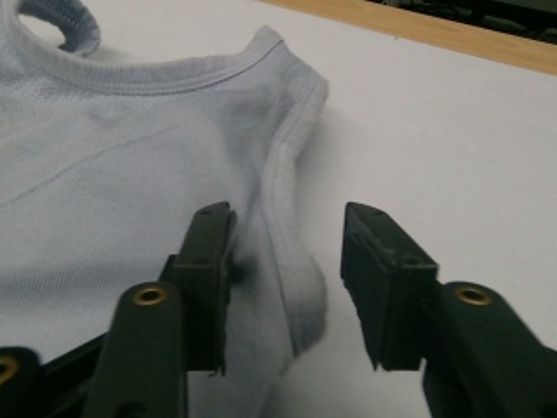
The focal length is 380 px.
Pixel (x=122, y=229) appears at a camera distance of 15.8 cm.
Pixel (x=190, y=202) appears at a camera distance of 16.5 cm.
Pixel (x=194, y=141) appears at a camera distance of 18.5 cm.
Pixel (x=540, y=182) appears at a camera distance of 21.7 cm.
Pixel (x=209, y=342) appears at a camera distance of 7.5 cm.
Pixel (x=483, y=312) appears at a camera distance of 6.7 cm.
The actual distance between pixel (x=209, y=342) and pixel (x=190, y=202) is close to 9.8 cm.
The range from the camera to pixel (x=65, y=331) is 12.4 cm.
